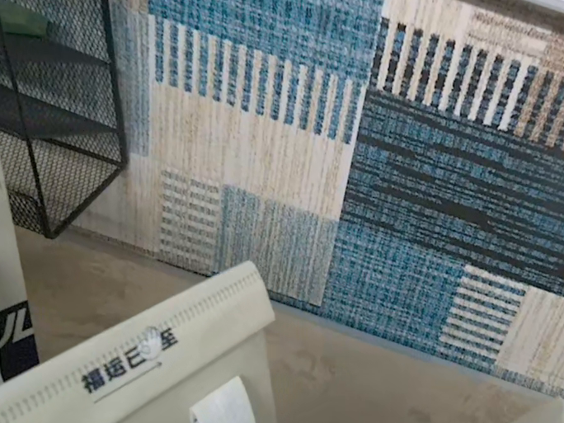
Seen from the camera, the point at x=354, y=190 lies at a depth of 57.1 cm.
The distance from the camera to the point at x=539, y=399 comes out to 56.1 cm.
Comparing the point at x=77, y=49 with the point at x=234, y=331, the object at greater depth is the point at x=77, y=49.
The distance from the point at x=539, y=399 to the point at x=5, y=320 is 50.0 cm.
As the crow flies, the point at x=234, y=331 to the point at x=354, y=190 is 38.1 cm.
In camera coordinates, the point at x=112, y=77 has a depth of 58.7 cm.
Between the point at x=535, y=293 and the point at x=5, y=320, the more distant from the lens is the point at x=535, y=293.
